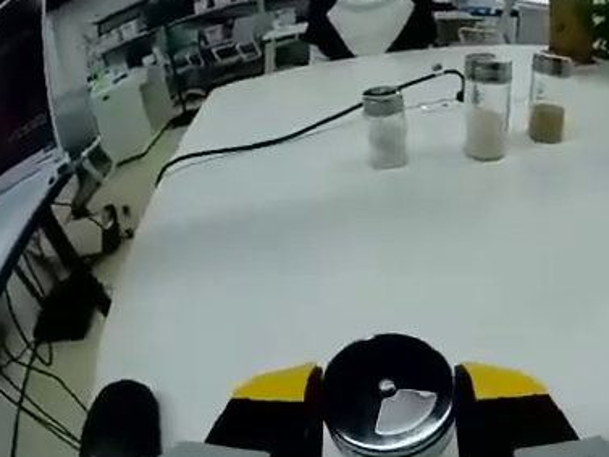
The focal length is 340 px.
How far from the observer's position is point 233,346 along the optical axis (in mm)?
240

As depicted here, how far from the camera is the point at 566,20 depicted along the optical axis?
693 mm

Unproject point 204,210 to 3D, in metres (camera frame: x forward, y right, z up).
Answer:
(0.407, -0.125, 0.021)

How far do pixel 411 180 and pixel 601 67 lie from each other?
100.7cm

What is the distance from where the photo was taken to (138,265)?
34.9 cm

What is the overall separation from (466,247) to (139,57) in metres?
5.674

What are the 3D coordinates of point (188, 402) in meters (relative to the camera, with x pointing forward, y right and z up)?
(0.208, -0.089, -0.120)

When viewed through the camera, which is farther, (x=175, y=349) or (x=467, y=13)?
(x=467, y=13)

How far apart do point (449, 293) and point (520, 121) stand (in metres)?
0.373

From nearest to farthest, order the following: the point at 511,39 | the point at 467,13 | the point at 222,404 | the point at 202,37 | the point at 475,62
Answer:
the point at 222,404
the point at 475,62
the point at 511,39
the point at 467,13
the point at 202,37

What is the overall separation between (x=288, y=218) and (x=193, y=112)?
3.858 m

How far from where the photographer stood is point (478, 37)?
2033mm

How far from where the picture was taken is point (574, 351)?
15.8 cm

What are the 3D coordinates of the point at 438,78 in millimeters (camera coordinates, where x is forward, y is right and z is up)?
(670, 288, 343)

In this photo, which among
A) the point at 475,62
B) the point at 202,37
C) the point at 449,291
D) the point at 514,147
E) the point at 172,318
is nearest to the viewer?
the point at 449,291

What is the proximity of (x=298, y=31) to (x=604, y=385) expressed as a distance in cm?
322.4

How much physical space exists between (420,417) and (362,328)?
5.57 inches

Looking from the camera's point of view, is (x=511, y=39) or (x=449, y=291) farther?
(x=511, y=39)

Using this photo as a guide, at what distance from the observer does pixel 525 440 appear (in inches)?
2.03

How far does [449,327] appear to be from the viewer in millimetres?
207

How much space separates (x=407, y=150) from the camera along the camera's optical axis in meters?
0.417

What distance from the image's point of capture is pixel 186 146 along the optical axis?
0.617m

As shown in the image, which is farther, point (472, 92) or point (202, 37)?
point (202, 37)
